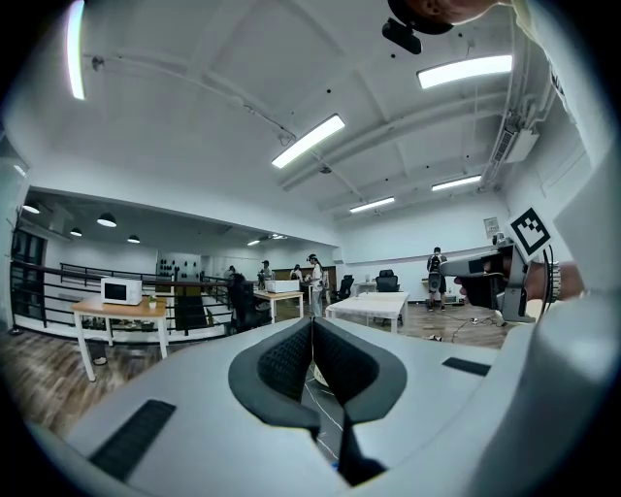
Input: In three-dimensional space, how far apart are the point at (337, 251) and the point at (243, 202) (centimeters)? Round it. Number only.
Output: 413
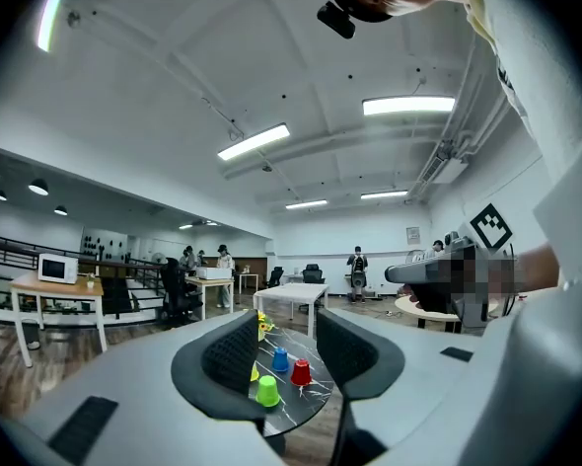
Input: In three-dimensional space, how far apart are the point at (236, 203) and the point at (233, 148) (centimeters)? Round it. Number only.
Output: 250
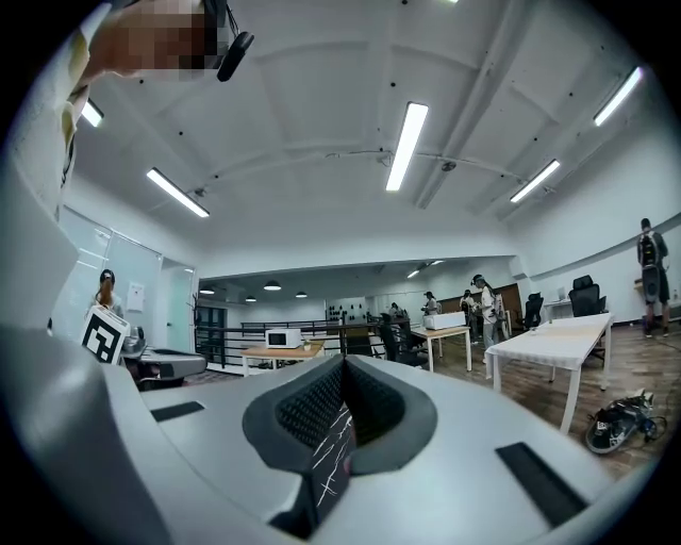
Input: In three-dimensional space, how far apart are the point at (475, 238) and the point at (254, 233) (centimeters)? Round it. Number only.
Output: 543
